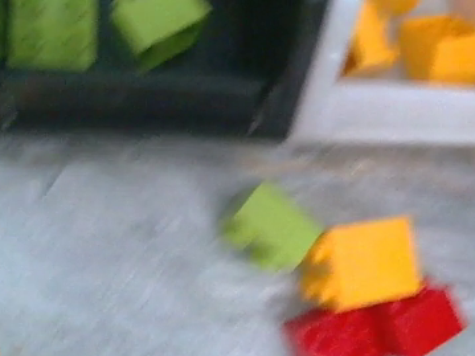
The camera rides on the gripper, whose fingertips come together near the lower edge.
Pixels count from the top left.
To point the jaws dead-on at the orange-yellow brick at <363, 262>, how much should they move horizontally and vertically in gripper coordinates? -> Right: 1.8 inches and down: 2.3 inches.
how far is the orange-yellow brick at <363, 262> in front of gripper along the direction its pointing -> 4.0 inches.
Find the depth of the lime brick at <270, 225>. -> 7.9 inches.
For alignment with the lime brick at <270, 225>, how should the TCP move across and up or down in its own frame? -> Right: 0.3 inches and down: 1.6 inches.
